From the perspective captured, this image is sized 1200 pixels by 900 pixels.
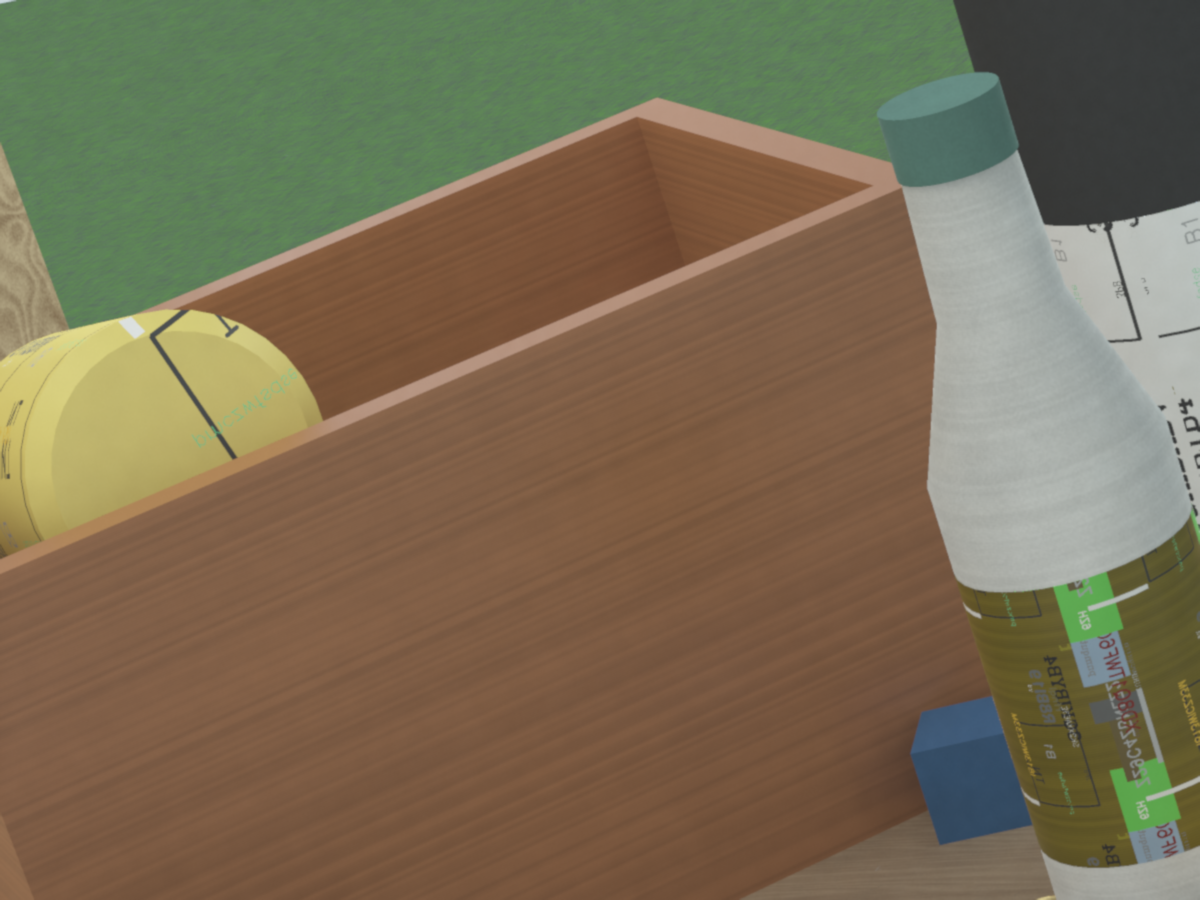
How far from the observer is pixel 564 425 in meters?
1.25

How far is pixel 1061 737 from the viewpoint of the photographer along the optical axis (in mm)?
1135

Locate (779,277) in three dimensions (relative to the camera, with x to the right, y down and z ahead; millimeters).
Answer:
(49, -47, 1271)

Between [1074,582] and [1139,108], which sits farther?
[1139,108]

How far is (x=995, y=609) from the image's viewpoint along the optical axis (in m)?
1.13

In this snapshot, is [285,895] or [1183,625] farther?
[285,895]

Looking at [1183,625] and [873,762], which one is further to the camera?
[873,762]

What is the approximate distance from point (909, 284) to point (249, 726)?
21.8cm

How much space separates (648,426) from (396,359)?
0.19 m

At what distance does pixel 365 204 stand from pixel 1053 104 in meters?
4.01

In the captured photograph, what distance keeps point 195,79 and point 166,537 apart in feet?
16.35

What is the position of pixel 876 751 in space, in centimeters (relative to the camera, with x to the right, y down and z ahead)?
(7.7, 8.4, 130.7)

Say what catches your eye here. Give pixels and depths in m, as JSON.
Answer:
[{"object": "bottle", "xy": [1055, 514], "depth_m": 1.112}]

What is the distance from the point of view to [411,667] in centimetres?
125.1

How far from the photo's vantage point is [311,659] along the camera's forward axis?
124.0cm

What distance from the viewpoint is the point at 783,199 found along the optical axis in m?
1.36

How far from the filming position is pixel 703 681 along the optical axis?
1.28 metres

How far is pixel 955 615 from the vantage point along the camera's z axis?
4.294ft
